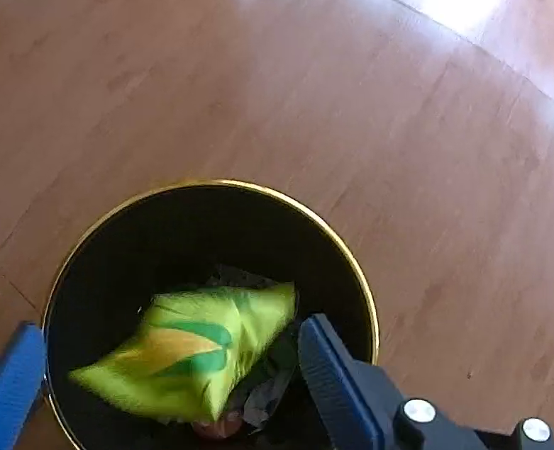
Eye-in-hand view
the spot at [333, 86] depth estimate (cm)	65.8
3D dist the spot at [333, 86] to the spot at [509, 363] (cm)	49.1
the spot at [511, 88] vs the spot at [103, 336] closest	spot at [103, 336]
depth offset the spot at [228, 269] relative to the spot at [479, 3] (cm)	-28.5
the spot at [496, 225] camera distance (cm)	59.9
